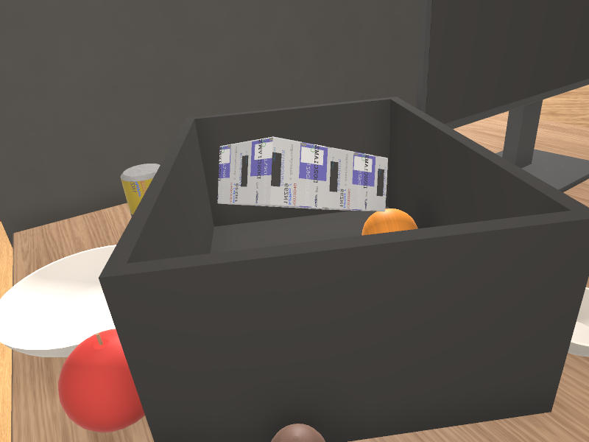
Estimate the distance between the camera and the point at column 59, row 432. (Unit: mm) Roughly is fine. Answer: approximately 353 millimeters
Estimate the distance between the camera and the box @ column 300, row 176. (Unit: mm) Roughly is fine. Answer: approximately 418 millimeters
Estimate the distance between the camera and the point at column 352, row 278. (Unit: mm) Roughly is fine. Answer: approximately 259 millimeters
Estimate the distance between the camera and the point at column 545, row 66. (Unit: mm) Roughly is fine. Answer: approximately 675 millimeters
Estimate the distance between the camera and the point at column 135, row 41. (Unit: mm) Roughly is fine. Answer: approximately 710 millimeters
